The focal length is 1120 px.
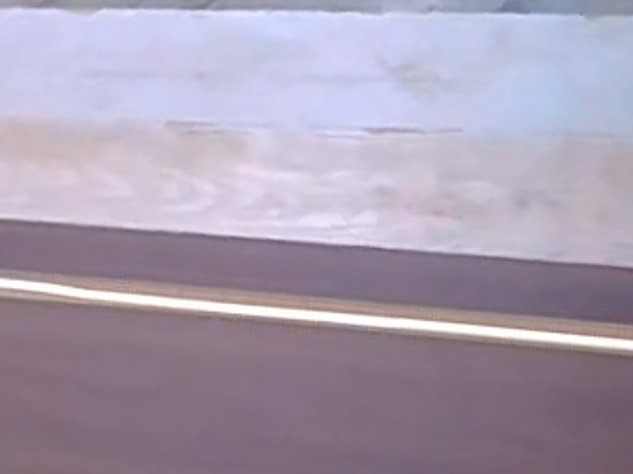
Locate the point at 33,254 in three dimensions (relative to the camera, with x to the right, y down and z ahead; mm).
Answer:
(-229, 13, 946)

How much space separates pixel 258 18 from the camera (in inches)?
45.23

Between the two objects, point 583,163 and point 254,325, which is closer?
point 254,325

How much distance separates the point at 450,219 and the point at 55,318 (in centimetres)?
31.8

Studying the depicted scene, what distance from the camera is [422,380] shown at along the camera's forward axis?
2.528ft

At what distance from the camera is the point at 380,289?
2.820ft

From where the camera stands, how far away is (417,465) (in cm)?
74.2

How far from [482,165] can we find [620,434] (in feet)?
0.99

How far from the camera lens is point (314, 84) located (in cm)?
106.2

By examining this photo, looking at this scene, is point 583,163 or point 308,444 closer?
point 308,444

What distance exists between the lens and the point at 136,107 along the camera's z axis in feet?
3.57

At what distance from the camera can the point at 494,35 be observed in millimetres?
1073

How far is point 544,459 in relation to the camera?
0.73m

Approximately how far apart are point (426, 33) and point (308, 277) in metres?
0.33

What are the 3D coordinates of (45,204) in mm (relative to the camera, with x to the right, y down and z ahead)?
(-235, -30, 1012)

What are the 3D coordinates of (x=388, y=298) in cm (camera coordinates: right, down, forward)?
(5.6, 4.7, 85.6)

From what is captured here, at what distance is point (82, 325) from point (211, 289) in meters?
0.10

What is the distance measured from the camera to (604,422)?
73.5 cm

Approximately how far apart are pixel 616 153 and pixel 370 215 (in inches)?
8.48

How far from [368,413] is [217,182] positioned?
315 mm
